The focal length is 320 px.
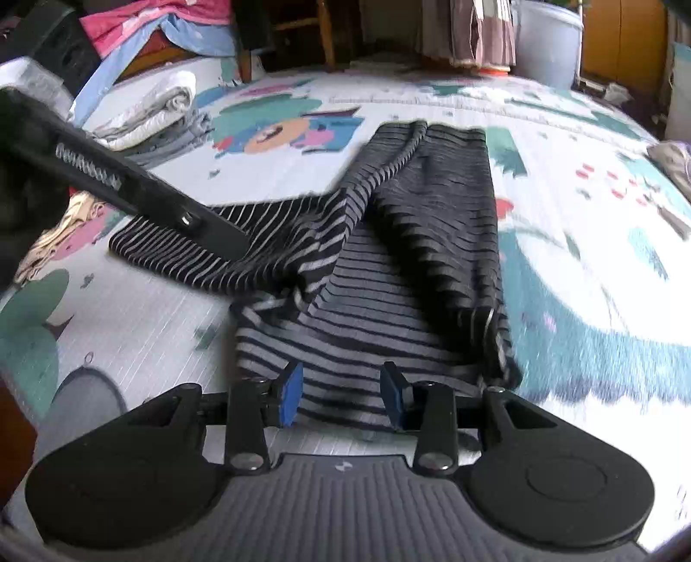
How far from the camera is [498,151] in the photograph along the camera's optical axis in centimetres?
40.7

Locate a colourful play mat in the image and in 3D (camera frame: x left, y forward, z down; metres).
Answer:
(583, 268), at (-0.229, 0.236, -0.022)

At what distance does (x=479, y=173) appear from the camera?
318mm

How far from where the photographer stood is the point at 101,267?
12.49 inches

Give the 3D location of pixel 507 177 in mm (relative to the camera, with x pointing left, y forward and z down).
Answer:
(-216, 352, -147)

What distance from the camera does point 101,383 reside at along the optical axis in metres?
0.19

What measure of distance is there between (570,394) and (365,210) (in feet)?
0.76

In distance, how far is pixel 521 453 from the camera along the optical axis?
0.05 metres

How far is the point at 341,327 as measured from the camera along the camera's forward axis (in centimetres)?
21.2

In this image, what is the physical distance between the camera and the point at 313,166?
405 millimetres

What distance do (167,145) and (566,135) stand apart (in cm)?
79.5

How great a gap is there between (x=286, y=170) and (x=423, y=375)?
1.091 feet

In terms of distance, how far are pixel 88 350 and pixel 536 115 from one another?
887 millimetres

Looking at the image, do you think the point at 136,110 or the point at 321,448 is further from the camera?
the point at 136,110

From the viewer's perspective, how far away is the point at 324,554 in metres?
0.03

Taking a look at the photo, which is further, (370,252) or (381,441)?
(370,252)

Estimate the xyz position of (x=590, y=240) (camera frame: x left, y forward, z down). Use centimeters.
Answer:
(-26.8, 26.0, -5.5)
